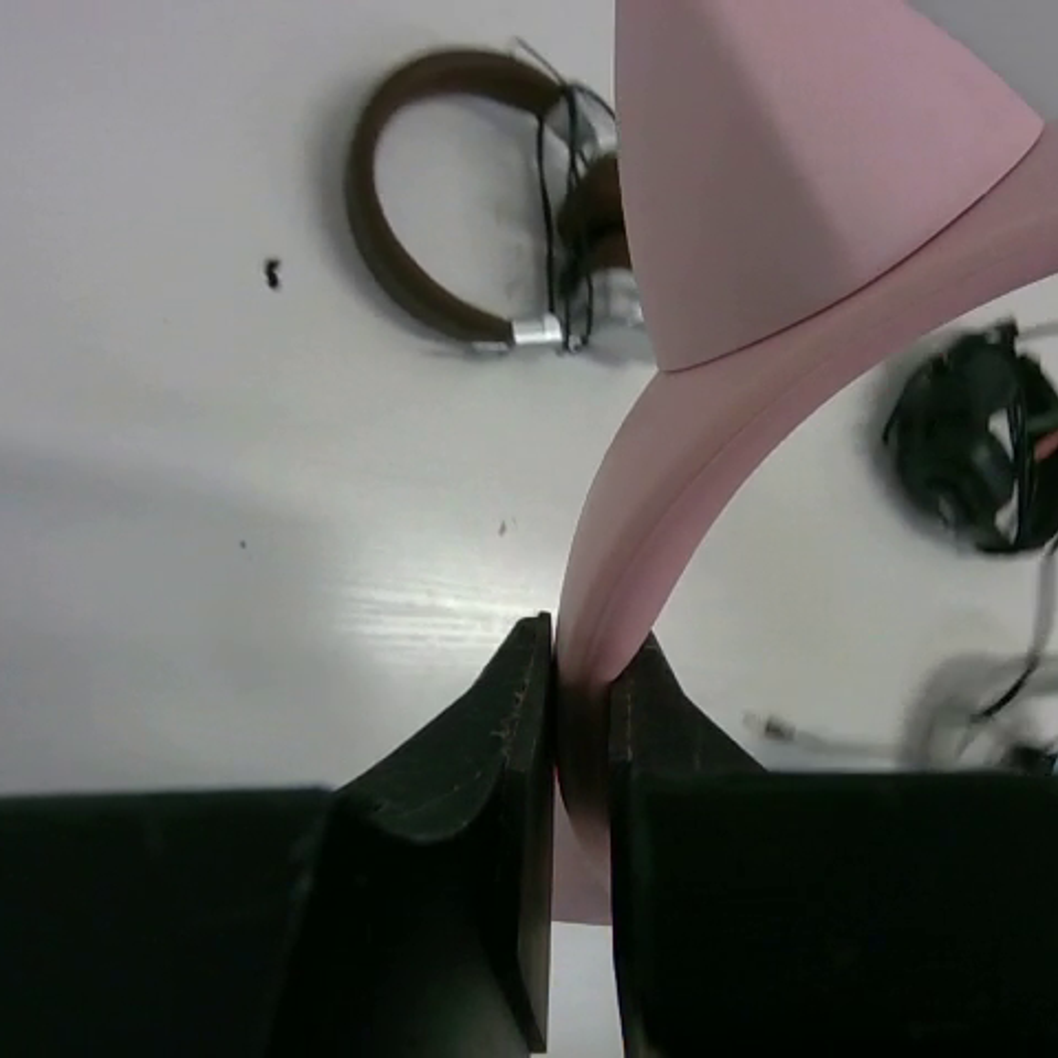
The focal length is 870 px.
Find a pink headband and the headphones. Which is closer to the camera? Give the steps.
Pink headband: pixel (838, 186), depth ≈ 8.7 cm
Headphones: pixel (594, 296), depth ≈ 44.3 cm
Comparison: 8.7 < 44.3
Closer: pink headband
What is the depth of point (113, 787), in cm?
34.5
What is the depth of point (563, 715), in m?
0.117
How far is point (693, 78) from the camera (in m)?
0.092
